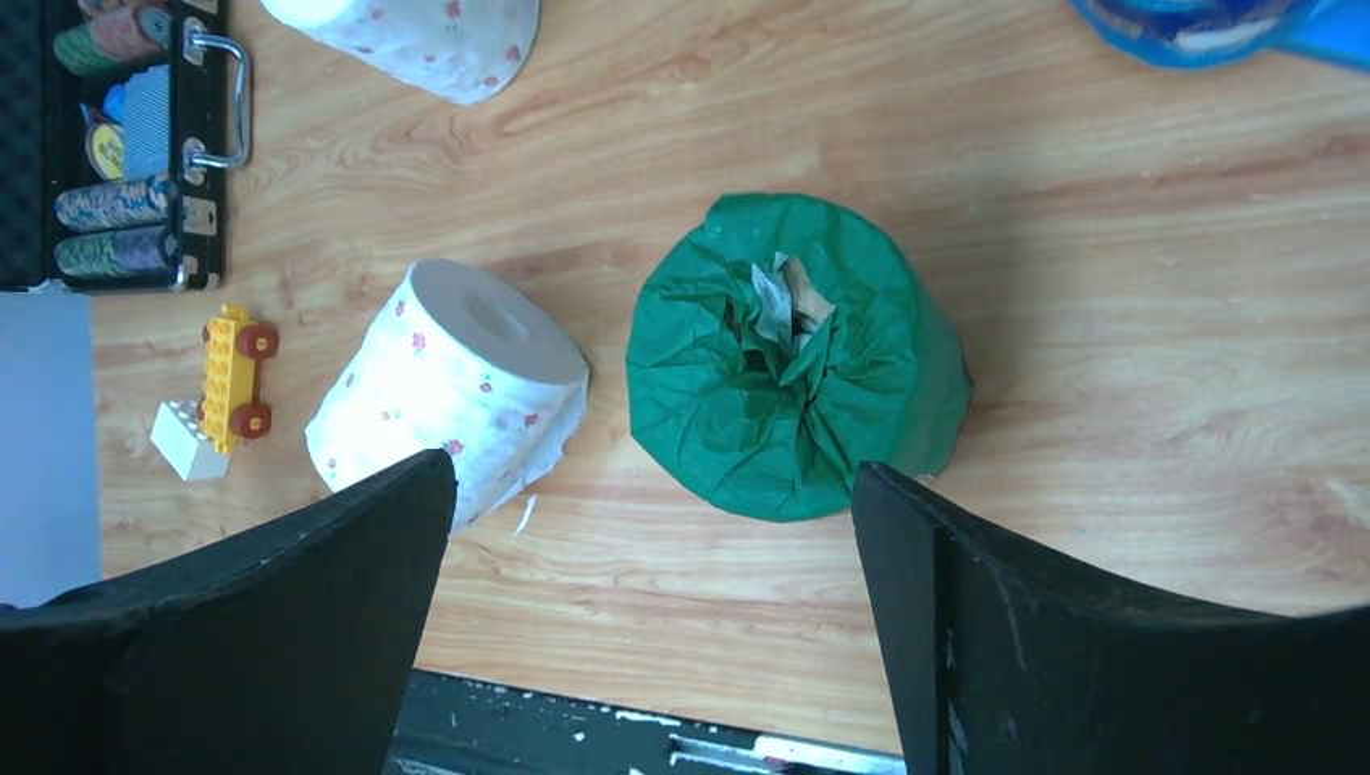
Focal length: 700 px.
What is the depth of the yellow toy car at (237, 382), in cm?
56.2
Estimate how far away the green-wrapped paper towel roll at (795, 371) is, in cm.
23.4
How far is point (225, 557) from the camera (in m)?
0.088
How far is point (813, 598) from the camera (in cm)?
35.1
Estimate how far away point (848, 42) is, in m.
0.340
